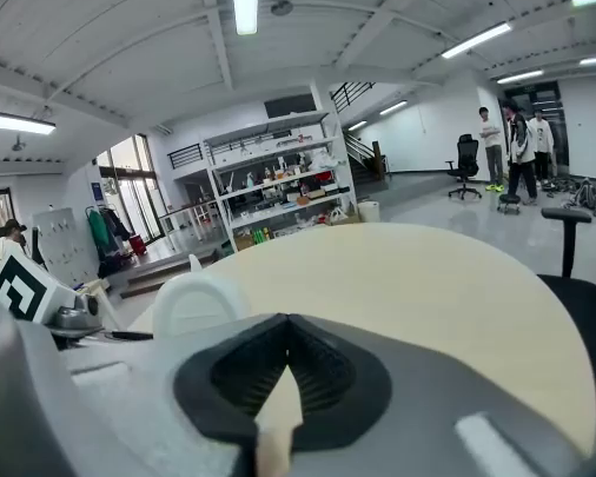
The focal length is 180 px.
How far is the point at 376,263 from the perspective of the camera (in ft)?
1.52

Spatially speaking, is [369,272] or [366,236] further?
[366,236]

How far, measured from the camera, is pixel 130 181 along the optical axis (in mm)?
4163

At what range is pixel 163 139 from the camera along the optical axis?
4961mm

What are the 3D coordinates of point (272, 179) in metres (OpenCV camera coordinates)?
(-0.359, -0.841, 2.421)

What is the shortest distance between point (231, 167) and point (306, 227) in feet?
4.76

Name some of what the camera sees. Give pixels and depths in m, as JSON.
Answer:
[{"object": "dish", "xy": [196, 302], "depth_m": 0.143}]

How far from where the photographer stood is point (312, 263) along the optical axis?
0.55 m

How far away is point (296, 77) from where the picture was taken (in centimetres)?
233.2

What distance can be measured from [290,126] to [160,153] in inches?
227.65

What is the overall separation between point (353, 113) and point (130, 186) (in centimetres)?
762.1

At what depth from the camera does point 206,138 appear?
1.94m

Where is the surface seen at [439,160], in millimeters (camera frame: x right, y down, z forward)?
(4033, -2119, 3984)

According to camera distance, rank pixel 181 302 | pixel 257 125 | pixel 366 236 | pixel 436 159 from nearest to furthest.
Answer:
pixel 181 302
pixel 366 236
pixel 257 125
pixel 436 159

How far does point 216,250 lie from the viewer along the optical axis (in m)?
2.91

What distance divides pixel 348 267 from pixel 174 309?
1.405ft

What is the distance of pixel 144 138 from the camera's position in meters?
4.88

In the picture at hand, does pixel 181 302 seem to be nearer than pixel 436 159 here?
Yes
